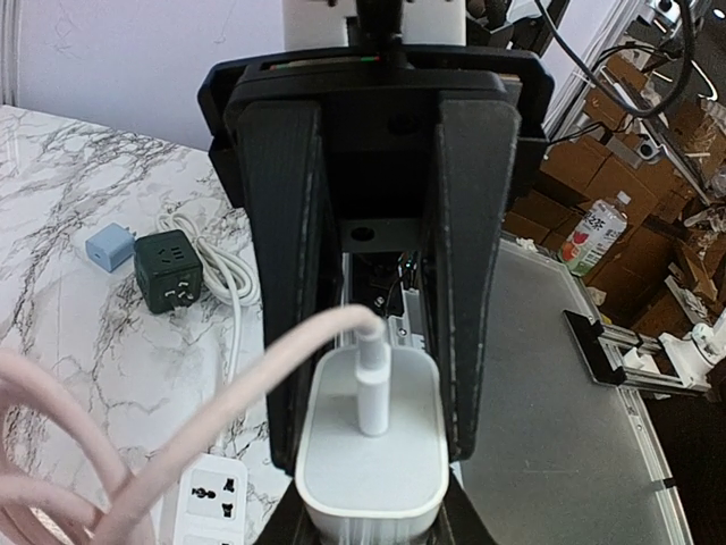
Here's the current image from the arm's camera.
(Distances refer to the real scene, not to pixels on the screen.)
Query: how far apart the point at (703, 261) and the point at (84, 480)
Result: About 364 centimeters apart.
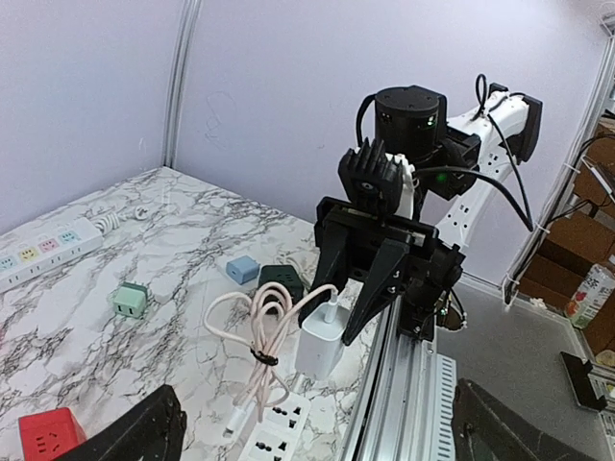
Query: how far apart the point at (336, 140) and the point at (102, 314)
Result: About 61 centimeters apart.
